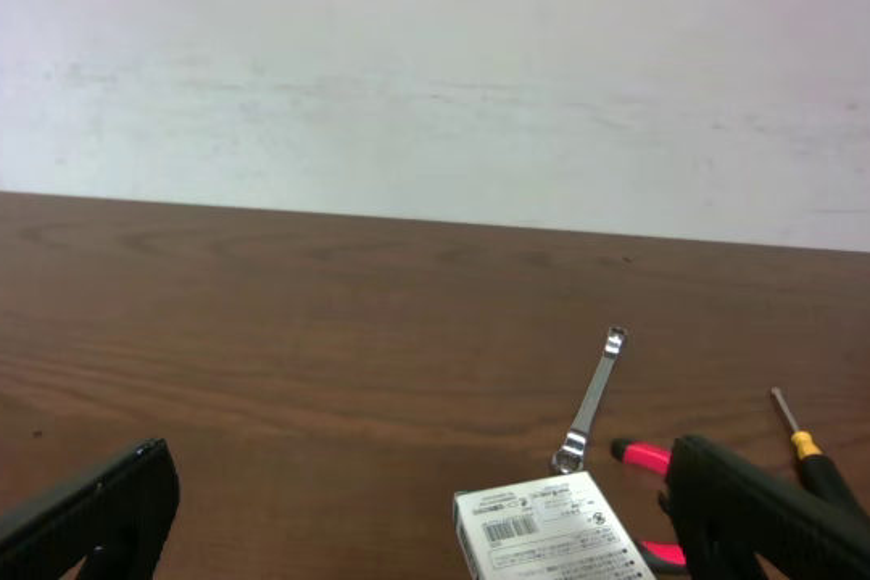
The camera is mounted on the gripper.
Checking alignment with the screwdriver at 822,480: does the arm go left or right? right
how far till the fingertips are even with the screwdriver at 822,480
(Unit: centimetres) 15.5
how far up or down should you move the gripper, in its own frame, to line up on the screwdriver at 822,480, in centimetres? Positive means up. -15.3
